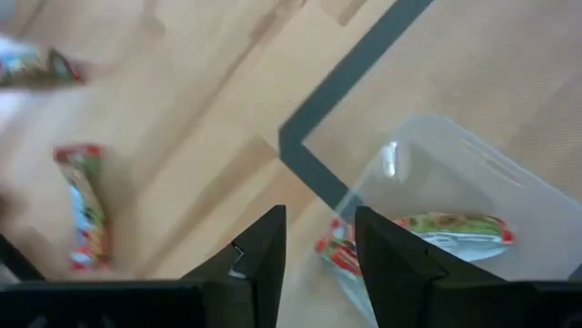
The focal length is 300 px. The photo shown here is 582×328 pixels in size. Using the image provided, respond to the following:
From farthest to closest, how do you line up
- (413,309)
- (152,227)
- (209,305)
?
(152,227), (413,309), (209,305)

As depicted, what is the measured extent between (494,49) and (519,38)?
2.3cm

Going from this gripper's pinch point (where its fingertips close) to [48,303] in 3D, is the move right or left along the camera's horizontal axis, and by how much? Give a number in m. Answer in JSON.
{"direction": "left", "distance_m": 0.040}

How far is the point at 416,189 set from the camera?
0.275 meters

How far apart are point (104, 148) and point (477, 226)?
14.61 inches

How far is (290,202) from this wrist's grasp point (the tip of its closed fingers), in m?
0.182

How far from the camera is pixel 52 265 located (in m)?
0.326

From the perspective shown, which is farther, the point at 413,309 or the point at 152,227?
the point at 152,227

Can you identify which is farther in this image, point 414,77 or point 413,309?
point 414,77

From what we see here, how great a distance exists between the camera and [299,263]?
29.2cm

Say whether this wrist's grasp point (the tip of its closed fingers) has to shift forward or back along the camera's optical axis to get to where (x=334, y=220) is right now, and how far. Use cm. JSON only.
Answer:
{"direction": "forward", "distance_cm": 17.7}

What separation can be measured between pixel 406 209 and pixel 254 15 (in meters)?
0.236

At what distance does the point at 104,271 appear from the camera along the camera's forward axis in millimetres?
318

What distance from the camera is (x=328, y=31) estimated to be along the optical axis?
27.8cm

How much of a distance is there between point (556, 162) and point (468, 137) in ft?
0.257

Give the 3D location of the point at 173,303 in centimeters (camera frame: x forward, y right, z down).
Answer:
(3.5, -1.5, 1.6)

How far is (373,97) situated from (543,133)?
0.502 feet

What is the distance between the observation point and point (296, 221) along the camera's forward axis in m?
0.291

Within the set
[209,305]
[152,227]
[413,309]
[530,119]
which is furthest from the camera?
[152,227]

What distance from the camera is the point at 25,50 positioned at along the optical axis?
0.297 meters

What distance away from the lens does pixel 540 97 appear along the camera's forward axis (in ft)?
0.847

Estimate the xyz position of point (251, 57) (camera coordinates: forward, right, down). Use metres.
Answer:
(0.288, -0.041, -0.107)

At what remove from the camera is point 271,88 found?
28.7 cm

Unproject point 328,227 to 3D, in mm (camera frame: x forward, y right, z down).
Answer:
(287, 34, 59)

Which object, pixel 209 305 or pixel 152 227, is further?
pixel 152 227

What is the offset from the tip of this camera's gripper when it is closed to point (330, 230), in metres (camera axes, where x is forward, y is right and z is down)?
(0.177, 0.026, 0.043)

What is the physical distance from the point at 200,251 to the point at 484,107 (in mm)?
306
